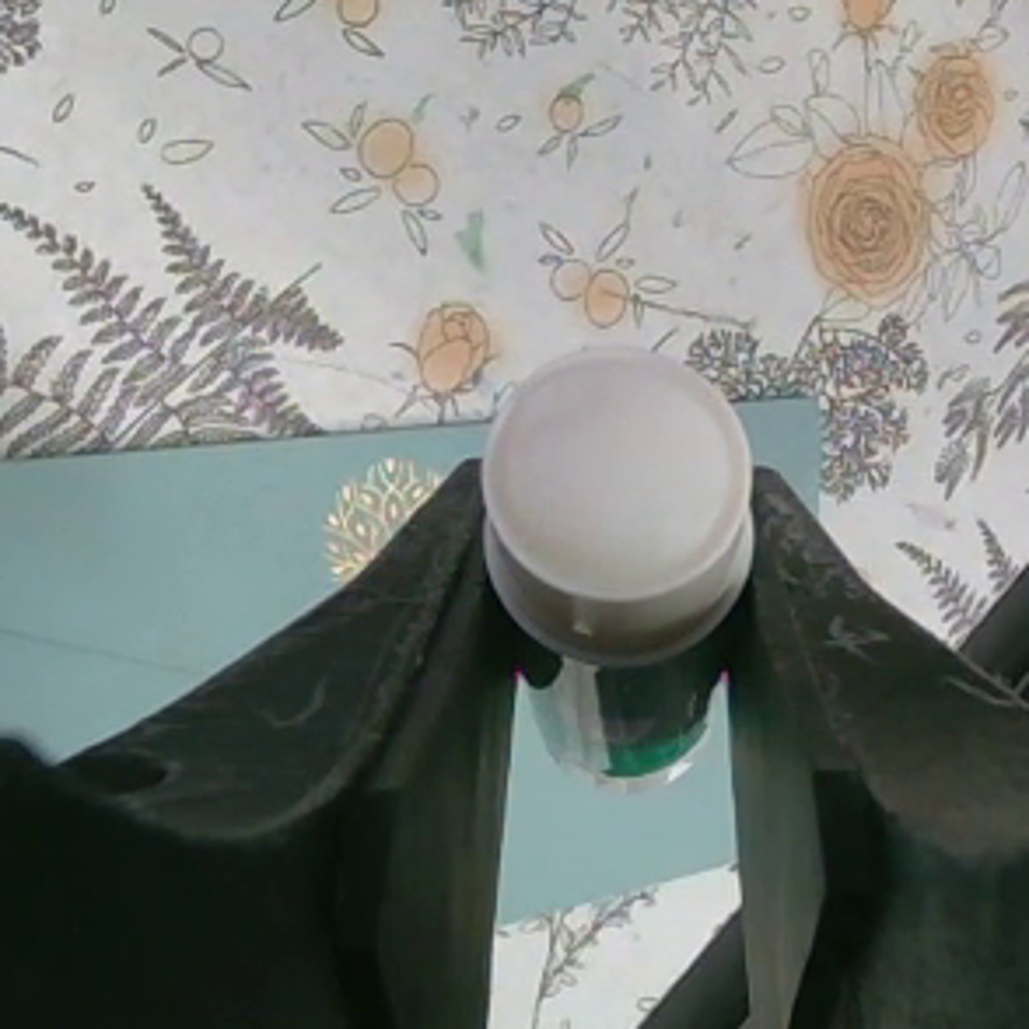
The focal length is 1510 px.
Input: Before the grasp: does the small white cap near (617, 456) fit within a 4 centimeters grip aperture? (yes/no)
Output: yes
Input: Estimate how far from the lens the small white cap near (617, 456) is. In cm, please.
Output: 10.9 centimeters.
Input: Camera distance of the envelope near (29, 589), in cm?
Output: I'd estimate 27.3 centimeters.
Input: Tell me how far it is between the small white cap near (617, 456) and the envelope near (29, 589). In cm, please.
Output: Estimated: 20.1 centimeters.
